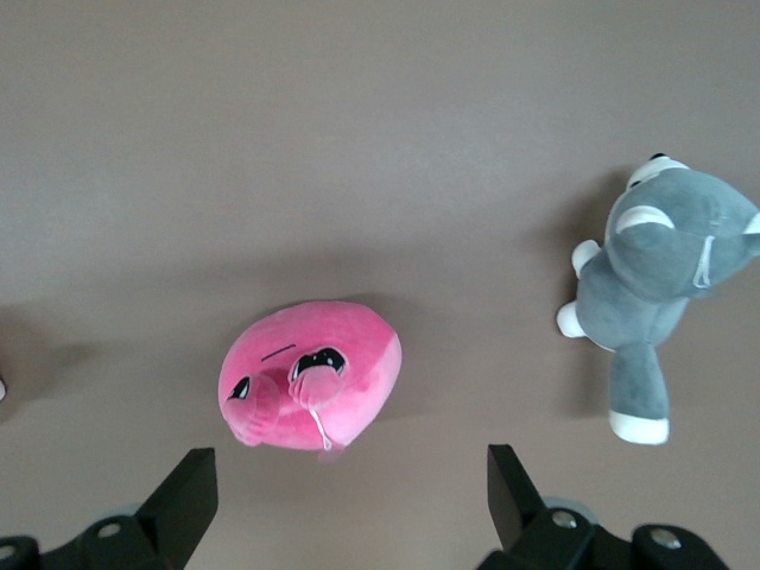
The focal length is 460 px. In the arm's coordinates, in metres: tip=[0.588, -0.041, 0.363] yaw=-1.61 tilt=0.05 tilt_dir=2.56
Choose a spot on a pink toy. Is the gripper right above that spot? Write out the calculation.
Pink toy: pixel (311, 374)
Where the gripper would land: (378, 288)
Error right in the picture: about -0.047 m
Error up in the picture: about -0.037 m
Picture right, in the arm's axes = (cos(yaw), sin(yaw)) = (cos(-1.61), sin(-1.61)) = (-0.039, -0.999)
Picture up, in the arm's axes = (-sin(yaw), cos(yaw)) = (0.999, -0.039)
Move = error right * picture right + error up * picture up = -0.047 * (-0.039, -0.999) + (-0.037) * (0.999, -0.039) = (-0.035, 0.048) m
New position = tip + move = (0.588, -0.041) + (-0.035, 0.048) = (0.553, 0.007) m
Distance to move = sqrt((-0.035)^2 + 0.048^2) = 0.059 m
Lined up (within 0.02 m)? 0.059 >= 0.02, so no
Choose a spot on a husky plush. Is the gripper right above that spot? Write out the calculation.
Husky plush: pixel (659, 291)
Where the gripper would land: (378, 288)
Error right in the picture: about 0.255 m
Error up in the picture: about 0.015 m
Picture right, in the arm's axes = (cos(yaw), sin(yaw)) = (cos(-1.61), sin(-1.61)) = (-0.039, -0.999)
Picture up, in the arm's axes = (-sin(yaw), cos(yaw)) = (0.999, -0.039)
Move = error right * picture right + error up * picture up = 0.255 * (-0.039, -0.999) + 0.015 * (0.999, -0.039) = (0.005, -0.255) m
New position = tip + move = (0.588, -0.041) + (0.005, -0.255) = (0.593, -0.296) m
Distance to move = sqrt(0.005^2 + (-0.255)^2) = 0.255 m
Lined up (within 0.02 m)? 0.255 >= 0.02, so no
